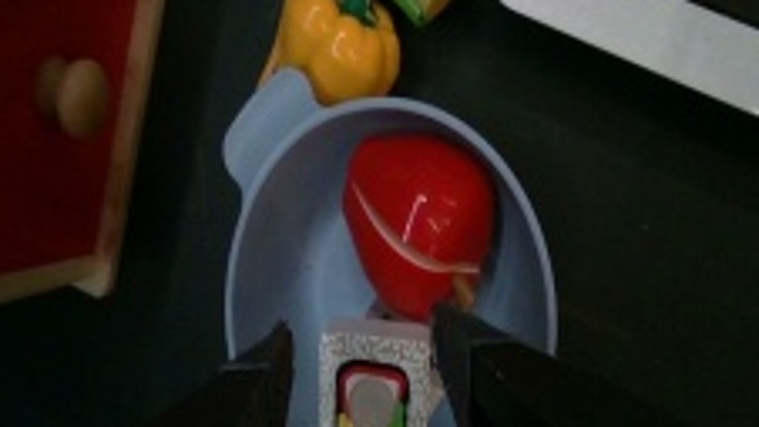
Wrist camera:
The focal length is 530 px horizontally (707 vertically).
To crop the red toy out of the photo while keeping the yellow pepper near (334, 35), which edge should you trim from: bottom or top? Bottom
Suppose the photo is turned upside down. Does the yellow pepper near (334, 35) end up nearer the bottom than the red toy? Yes
